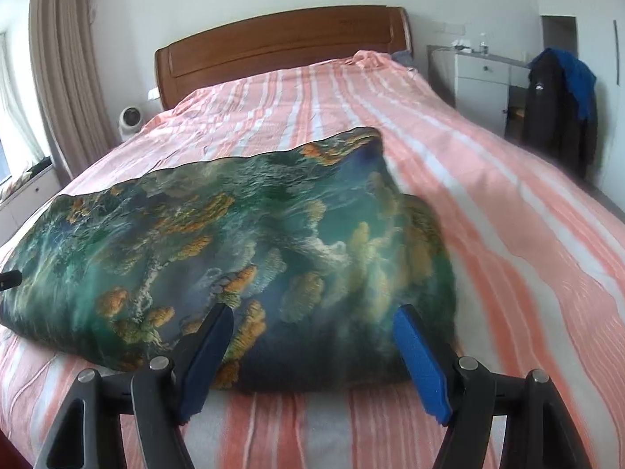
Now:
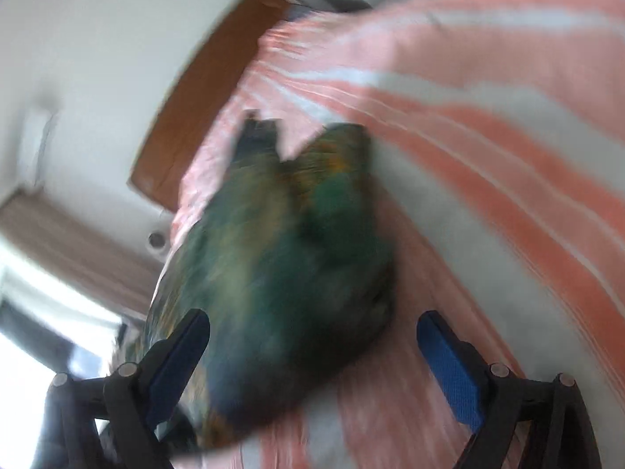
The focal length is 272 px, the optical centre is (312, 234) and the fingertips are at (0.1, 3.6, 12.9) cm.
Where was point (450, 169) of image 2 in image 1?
[490, 301]
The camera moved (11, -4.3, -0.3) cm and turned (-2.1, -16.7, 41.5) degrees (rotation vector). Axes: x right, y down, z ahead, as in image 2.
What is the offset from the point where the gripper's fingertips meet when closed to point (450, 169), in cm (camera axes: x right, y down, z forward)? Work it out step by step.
Match in image 1: (490, 301)
Lens distortion: too large to triangulate
Depth ~ 14.1 cm
Right of the camera ~ 8.1 cm
Down from the camera ~ -3.8 cm
From the fingertips = (right, down, depth) - fingertips = (8.1, -3.8, 14.1) - (0.1, 3.6, 12.9) = (8.0, -7.4, 1.2) cm
Would closing now pinch that exact spot? no
